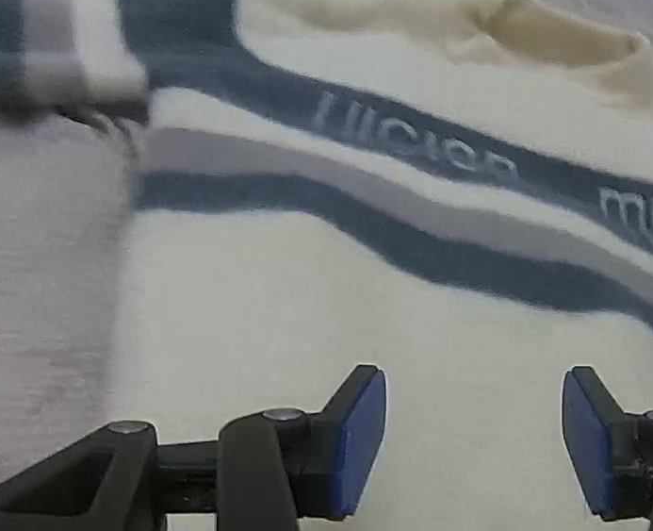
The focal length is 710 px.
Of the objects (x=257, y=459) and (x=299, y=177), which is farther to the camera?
(x=299, y=177)

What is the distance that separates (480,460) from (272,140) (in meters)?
0.193

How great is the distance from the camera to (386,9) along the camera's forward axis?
0.561 meters

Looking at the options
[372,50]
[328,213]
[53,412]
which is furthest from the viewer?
[372,50]

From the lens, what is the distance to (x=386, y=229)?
325 mm

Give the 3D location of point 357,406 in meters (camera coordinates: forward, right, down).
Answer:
(0.122, 0.005, 0.024)

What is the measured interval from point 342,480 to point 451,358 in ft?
0.601

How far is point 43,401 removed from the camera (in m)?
0.267

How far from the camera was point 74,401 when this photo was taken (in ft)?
0.885

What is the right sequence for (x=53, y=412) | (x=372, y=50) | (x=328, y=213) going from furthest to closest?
(x=372, y=50), (x=328, y=213), (x=53, y=412)

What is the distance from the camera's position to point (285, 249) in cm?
30.1

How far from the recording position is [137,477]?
8.9 cm

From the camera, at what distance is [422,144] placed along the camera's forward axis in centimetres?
39.1

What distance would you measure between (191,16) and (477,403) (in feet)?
1.101

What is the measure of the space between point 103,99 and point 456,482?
293 mm

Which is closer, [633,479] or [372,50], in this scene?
[633,479]

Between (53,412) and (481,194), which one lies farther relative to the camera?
(481,194)

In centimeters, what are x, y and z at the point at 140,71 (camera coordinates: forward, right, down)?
(40.8, -11.4, -11.2)

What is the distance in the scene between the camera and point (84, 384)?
0.908 feet

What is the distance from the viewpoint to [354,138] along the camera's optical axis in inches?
14.92

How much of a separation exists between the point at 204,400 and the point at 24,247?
145 millimetres

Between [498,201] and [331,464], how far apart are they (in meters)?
0.278

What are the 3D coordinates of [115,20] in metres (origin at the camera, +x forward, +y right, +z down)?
(0.452, -0.148, -0.160)
